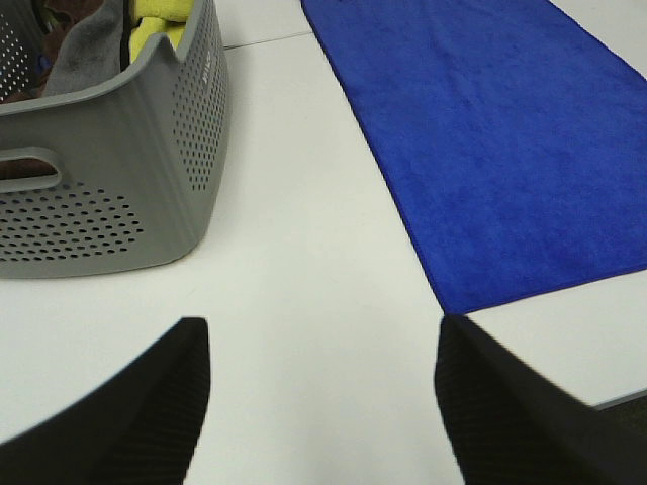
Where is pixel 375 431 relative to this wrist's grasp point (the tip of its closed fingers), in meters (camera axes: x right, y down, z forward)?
(0.037, 0.114, 0.226)

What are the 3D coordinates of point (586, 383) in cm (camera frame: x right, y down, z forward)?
(19.0, 11.7, 36.0)

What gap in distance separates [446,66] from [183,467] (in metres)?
0.613

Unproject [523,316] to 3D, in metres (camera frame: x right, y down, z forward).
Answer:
(0.160, 0.076, 0.398)

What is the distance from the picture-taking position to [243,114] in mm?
597

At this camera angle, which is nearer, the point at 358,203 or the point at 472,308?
the point at 472,308

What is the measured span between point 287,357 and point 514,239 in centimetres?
22.5

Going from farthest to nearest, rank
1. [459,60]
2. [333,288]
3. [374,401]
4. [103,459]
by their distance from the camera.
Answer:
[459,60] → [333,288] → [374,401] → [103,459]

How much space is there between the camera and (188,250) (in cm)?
45.1

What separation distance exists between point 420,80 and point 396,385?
1.282 feet

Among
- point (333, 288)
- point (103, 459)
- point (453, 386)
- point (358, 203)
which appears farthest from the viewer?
point (358, 203)

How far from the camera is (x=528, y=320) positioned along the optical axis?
15.57 inches

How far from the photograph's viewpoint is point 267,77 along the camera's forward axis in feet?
2.119

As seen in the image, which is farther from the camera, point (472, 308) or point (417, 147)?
point (417, 147)

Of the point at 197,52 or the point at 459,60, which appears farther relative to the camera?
the point at 459,60

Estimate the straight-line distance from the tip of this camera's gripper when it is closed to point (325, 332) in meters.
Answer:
0.285

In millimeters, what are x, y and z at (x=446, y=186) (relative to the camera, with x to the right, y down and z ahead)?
(124, -34, 496)

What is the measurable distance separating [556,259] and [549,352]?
0.090m

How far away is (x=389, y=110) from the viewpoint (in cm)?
58.2

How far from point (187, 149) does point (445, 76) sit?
1.158ft

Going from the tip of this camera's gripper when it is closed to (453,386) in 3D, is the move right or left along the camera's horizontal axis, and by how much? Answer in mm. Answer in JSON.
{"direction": "right", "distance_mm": 28}

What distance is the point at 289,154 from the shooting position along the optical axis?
54.4 cm

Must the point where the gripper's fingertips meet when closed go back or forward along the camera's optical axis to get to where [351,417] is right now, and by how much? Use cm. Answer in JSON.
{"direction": "forward", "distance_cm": 23.3}

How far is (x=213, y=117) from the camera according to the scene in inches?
19.74

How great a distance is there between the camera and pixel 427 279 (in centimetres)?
42.6

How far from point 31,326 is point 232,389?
186mm

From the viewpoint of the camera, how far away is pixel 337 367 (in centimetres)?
38.0
